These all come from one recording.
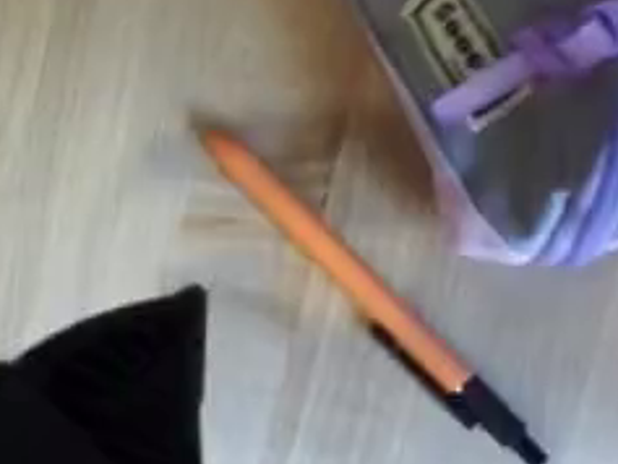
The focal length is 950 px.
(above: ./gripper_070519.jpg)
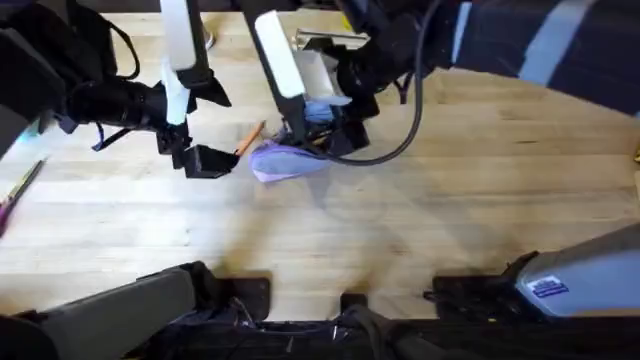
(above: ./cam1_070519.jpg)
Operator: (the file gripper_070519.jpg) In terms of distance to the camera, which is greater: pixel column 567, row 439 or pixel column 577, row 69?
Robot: I'd go with pixel column 567, row 439.
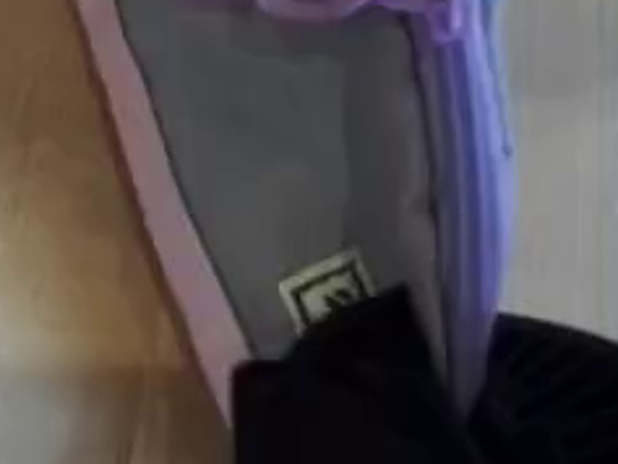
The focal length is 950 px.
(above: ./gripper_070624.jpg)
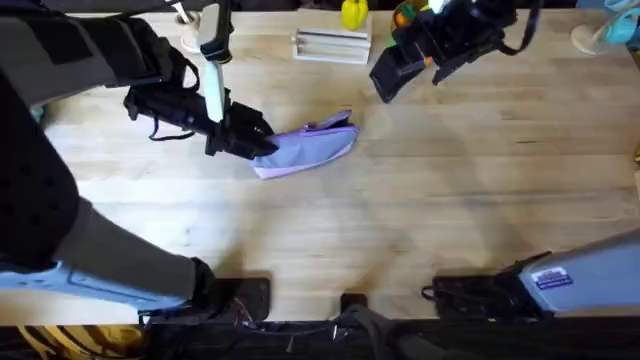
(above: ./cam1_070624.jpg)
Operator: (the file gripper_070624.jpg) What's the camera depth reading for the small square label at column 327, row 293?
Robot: Somewhere near 20cm.
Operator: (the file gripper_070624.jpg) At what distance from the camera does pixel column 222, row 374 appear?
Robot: Pixel column 222, row 374 sits about 21cm away.
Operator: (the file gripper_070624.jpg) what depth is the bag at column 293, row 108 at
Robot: Close to 20cm.
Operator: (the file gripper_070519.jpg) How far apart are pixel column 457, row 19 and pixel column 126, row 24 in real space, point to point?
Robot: Looks like 12cm.
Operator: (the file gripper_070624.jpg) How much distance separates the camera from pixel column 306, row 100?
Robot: About 20cm from the camera.
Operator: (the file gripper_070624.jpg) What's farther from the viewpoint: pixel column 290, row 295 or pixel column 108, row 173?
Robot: I think pixel column 108, row 173.
